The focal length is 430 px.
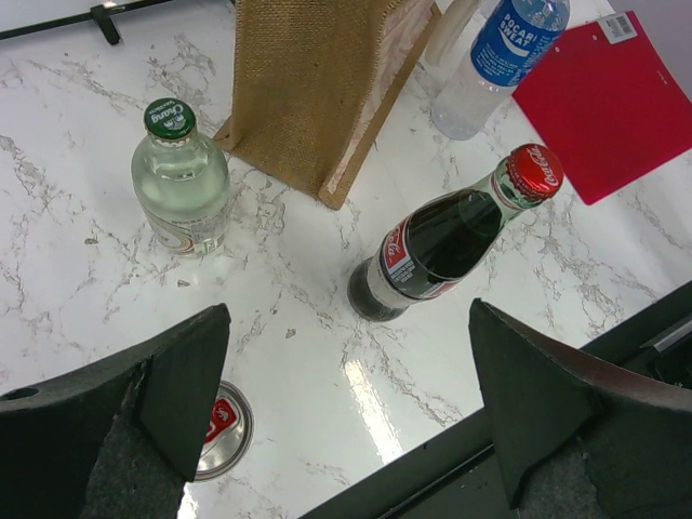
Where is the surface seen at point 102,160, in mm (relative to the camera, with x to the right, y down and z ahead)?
(-231, -93, 388)

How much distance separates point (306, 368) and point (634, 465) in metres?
0.331

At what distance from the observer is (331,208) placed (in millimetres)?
430

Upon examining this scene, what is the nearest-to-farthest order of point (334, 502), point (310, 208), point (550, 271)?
point (334, 502) < point (310, 208) < point (550, 271)

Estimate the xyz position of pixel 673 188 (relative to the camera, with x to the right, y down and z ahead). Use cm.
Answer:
(44.3, -10.0, 57.8)

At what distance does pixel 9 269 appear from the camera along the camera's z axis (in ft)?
1.116

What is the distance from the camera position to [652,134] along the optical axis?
0.601 meters

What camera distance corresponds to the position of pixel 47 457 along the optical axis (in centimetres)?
6.1

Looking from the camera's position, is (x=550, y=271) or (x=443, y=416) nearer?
(x=443, y=416)

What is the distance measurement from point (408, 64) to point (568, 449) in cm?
51.7

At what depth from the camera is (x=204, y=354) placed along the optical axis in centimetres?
12.4

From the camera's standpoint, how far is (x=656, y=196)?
0.565 metres

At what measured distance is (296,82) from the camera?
0.329m

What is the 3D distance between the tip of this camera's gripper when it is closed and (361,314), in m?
0.250

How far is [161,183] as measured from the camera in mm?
267

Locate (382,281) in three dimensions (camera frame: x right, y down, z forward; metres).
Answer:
(0.022, 0.016, 0.321)

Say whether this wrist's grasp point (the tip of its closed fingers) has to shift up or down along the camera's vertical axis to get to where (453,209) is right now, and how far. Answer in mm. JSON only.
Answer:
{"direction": "up", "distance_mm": 48}

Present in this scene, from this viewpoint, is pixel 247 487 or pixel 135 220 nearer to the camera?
pixel 247 487

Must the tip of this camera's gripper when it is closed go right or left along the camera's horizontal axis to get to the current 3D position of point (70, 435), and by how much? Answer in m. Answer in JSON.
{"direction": "left", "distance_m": 0.043}

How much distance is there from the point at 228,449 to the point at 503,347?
0.282m

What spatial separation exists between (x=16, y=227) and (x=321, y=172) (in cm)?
26.4

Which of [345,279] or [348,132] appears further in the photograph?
[345,279]

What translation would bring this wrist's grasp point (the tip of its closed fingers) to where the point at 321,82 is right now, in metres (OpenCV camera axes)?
(-0.021, -0.151, 0.164)

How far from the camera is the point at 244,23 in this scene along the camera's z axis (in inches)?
10.91

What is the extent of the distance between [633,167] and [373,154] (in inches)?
14.65

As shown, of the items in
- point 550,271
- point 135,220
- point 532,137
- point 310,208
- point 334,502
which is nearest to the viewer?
point 334,502

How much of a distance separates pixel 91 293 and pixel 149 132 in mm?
186
